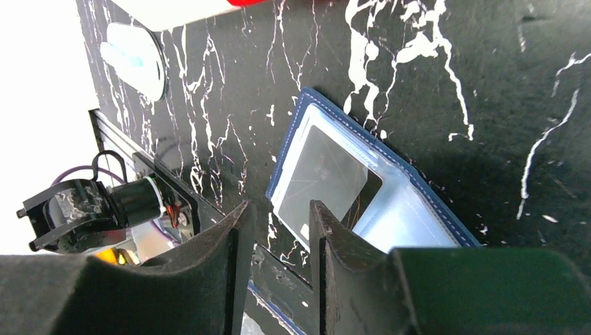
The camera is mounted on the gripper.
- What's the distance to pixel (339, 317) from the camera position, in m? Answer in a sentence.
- Pixel (339, 317) sits 0.065m from the camera.
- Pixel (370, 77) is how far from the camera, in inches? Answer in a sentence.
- The range from the camera to pixel (370, 77) is 6.2in.
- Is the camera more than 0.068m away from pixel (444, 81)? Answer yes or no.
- Yes
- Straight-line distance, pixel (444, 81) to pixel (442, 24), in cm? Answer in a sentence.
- The segment joining pixel (444, 81) and pixel (442, 24) has a length of 2.4cm.
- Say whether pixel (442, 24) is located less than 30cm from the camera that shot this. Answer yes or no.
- Yes
